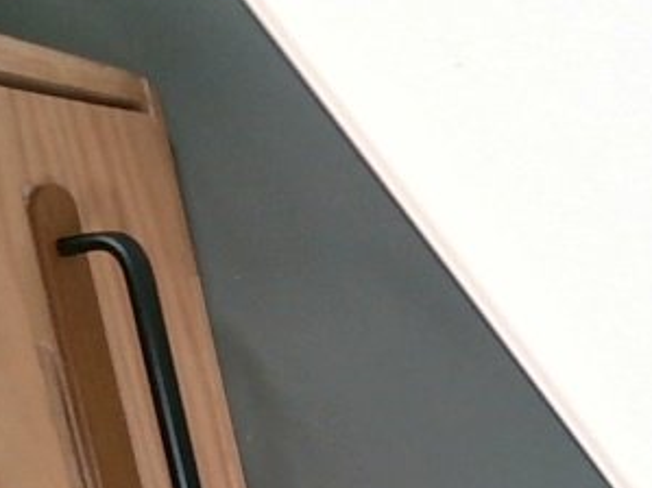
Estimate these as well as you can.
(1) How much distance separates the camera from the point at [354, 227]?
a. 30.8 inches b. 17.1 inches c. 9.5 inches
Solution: b.
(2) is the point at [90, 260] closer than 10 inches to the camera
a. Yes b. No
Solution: b.
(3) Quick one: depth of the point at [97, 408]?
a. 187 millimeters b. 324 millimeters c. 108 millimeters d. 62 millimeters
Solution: b.
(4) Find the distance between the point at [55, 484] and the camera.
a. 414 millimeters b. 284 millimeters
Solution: b.
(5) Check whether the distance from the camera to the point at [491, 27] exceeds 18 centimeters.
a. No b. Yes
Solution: b.
